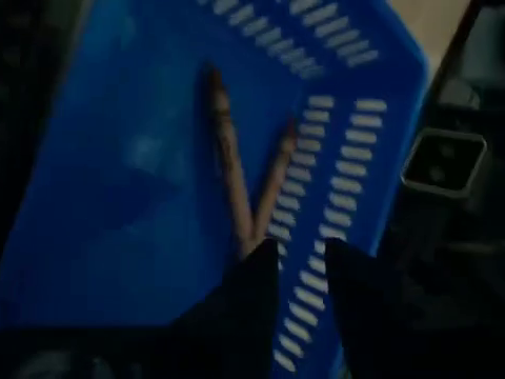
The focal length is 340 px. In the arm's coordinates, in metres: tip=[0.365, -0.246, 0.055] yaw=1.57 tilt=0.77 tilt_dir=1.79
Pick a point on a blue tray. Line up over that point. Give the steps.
Blue tray: at (119, 253)
Spot straight below the gripper: (212, 218)
Offset right in the picture ≈ -0.039 m
Offset up in the picture ≈ -0.006 m
Picture right, in the arm's axes = (cos(yaw), sin(yaw)) = (cos(1.57), sin(1.57)) = (0.001, 1.000)
Picture up, in the arm's axes = (-sin(yaw), cos(yaw)) = (-1.000, 0.001)
Move = offset right × picture right + offset up × picture up = -0.039 × (0.001, 1.000) + (-0.006) × (-1.000, 0.001) = (0.006, -0.039) m
Goal = tip + move = (0.365, -0.246) + (0.006, -0.039) = (0.371, -0.285) m
Length of the move = √(0.006² + (-0.039)²) = 0.039 m
Lined up already (within 0.02 m)? 0.039 ≥ 0.02, so no
